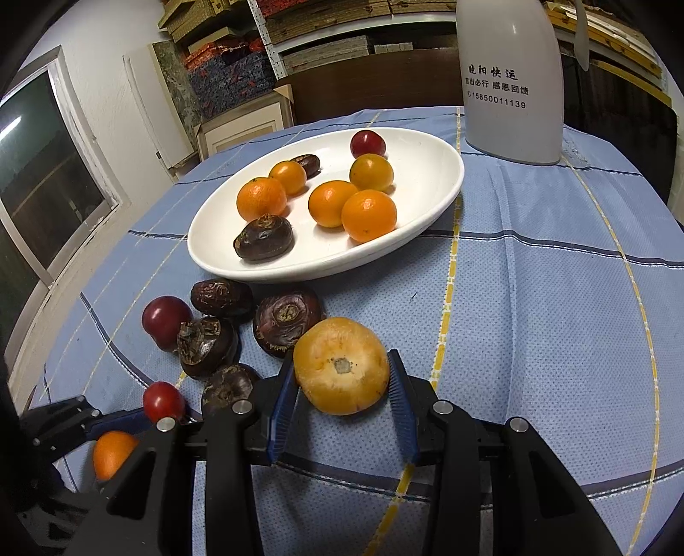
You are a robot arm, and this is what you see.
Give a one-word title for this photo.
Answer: Fruit
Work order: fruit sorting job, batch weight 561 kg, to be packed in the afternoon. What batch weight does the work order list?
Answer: 561 kg
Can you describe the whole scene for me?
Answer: A black gripper is holding or closing around a round yellow-orange fruit over a table covered with a blue patterned cloth. Behind it are a white oval plate of small orange, red and dark brown fruits, more fruits lying on the cloth, and a pale container with dark printed writing. Shelves with stacked items and a window are visible in the background.
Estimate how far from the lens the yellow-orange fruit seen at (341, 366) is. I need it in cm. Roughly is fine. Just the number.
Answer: 10
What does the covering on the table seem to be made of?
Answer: Woven fabric
